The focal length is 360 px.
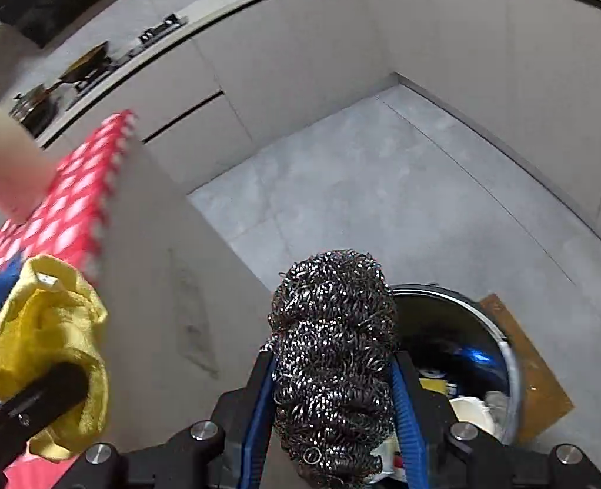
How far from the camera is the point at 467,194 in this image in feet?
4.096

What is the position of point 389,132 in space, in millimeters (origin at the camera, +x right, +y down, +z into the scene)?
(419, -545, 1641)

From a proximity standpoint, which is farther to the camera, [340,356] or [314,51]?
[314,51]

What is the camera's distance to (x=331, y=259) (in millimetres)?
112

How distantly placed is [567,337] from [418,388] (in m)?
1.047

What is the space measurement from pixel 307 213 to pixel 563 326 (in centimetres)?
106.6

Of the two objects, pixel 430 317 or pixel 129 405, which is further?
pixel 430 317

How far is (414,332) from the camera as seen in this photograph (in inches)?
16.30

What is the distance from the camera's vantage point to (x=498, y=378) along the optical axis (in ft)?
1.003

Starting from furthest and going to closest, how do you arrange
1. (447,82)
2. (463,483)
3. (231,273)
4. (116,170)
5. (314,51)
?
(314,51)
(447,82)
(231,273)
(116,170)
(463,483)

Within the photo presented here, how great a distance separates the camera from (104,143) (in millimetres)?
493

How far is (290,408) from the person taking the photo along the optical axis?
0.092 metres

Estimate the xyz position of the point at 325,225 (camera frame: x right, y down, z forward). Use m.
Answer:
(0.099, -0.075, 1.434)

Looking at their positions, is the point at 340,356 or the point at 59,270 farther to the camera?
the point at 59,270

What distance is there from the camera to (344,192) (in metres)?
1.504

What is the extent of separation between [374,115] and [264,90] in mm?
578

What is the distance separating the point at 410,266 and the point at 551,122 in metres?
0.686

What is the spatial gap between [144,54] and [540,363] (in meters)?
1.787

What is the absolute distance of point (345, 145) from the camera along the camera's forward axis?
1697 mm

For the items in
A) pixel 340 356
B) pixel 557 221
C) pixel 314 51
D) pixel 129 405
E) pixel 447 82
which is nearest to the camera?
pixel 340 356

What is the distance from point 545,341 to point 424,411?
1032 mm

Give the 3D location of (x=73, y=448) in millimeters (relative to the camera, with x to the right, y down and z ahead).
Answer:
(-85, 72, 97)

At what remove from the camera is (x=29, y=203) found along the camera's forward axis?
46.1 cm
